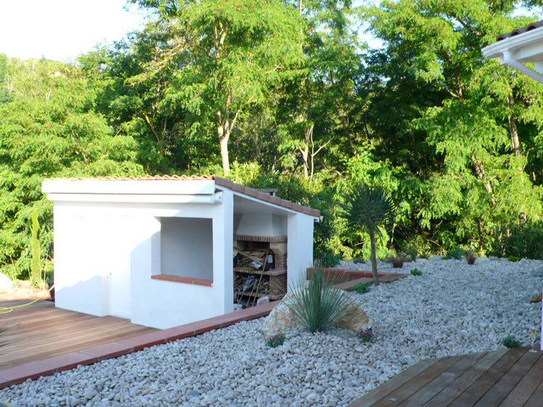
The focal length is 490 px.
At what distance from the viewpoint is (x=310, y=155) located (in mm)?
20707

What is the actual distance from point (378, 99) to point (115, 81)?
1057 cm

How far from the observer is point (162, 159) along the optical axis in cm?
1948

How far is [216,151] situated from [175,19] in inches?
221

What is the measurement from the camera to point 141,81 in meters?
19.1

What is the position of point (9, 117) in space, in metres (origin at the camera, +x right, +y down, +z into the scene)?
(-8.17, -2.69, 15.22)

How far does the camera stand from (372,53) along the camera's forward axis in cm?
1831

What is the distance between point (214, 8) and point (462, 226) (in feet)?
35.4

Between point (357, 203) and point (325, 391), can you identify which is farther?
point (357, 203)

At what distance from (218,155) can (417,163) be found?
27.6 feet

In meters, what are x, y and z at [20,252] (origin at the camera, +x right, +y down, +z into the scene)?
(-9.12, 1.80, 17.74)

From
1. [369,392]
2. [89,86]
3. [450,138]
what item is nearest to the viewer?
[369,392]

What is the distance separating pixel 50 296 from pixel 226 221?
19.8ft

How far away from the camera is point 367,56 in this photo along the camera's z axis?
18.4 m

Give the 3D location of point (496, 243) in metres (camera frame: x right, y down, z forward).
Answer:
(5.57, 0.99, 12.07)

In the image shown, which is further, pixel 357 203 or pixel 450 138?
pixel 450 138

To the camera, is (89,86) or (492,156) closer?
(492,156)

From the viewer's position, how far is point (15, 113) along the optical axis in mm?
15146

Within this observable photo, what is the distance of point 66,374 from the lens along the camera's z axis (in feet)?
13.9

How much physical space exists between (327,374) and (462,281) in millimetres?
4414

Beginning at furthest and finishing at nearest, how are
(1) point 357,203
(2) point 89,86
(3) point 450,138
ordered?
(2) point 89,86 → (3) point 450,138 → (1) point 357,203

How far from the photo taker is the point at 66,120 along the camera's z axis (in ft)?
50.8

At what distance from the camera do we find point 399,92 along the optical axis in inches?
700
